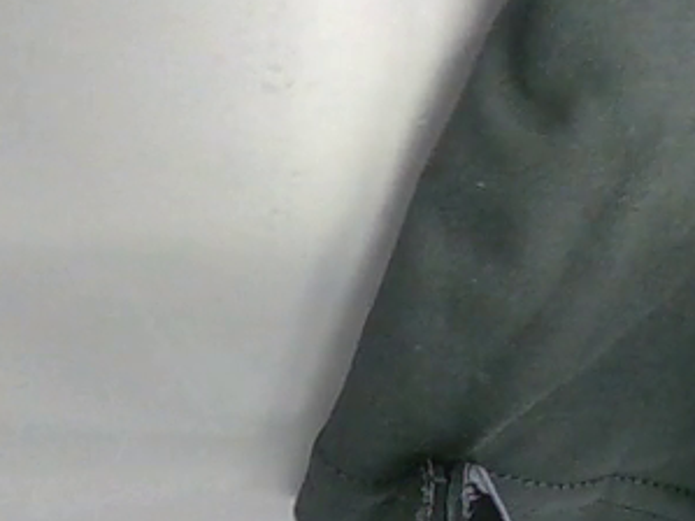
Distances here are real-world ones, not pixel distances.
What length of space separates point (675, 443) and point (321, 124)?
8.2 cm

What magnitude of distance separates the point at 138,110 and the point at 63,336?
1.36 inches

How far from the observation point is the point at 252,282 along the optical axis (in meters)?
0.122

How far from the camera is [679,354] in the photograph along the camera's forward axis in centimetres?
13.5

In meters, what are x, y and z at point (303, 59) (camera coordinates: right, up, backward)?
(-0.005, 0.022, -0.105)

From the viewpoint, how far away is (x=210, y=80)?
0.344ft

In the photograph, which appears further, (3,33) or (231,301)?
(231,301)

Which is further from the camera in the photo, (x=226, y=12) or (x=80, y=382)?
(x=80, y=382)

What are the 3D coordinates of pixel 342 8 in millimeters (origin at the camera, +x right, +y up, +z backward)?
(0, 27, -102)

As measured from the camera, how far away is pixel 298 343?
5.12 inches

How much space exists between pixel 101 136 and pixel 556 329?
0.065 metres

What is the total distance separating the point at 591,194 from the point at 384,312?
33 mm

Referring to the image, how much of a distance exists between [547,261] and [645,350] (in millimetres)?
29

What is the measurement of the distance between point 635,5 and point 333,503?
8.9 cm

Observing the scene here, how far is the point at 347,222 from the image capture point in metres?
0.119

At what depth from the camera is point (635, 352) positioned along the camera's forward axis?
0.136m

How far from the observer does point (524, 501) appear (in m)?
0.150

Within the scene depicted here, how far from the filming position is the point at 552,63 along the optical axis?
0.102 meters

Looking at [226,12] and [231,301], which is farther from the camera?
[231,301]

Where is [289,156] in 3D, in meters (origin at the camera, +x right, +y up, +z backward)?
(-0.007, 0.012, -0.112)

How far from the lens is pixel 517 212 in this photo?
114mm
